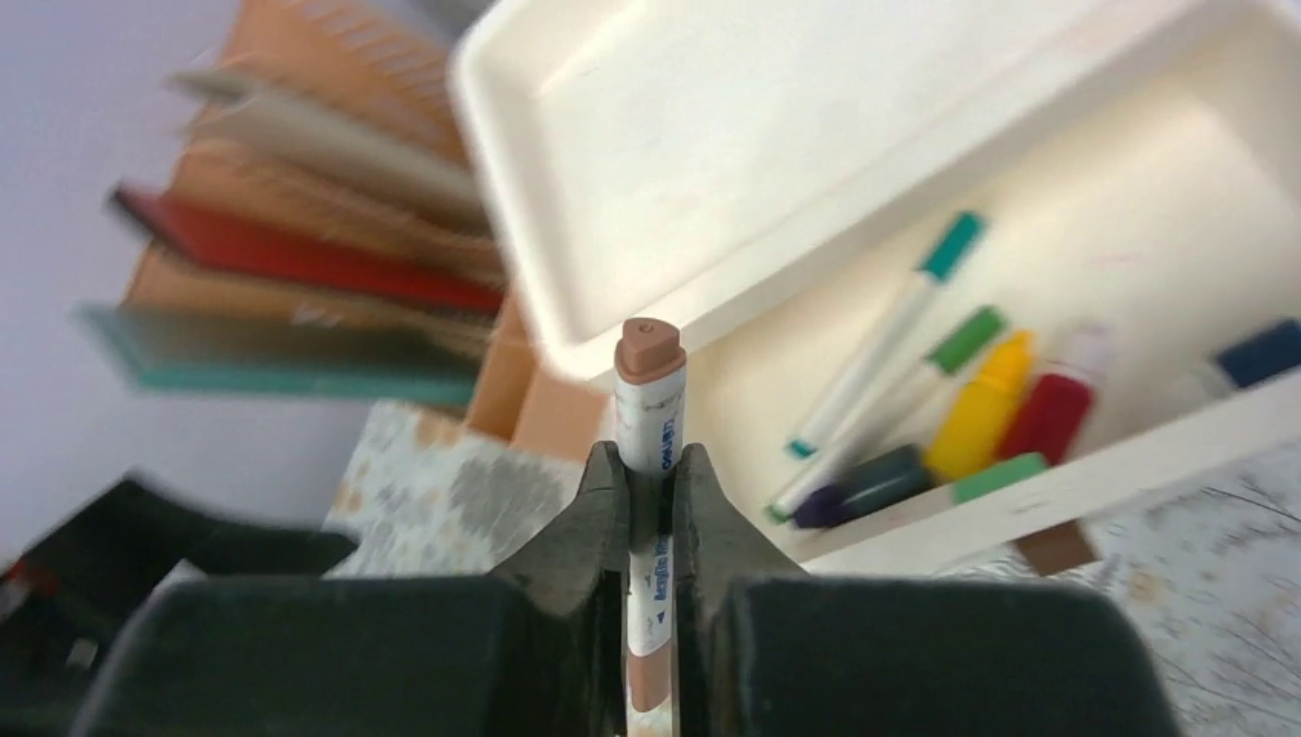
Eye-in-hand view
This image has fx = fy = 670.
[request] Determine the physical width of the brown cap at pixel (648, 352). Measure in mm. Write numbers in words.
[reply] eleven millimetres
[request] distance camera the brown cap at pixel (648, 352)
Measure in mm. Write numbers in words.
[reply] one hundred nine millimetres
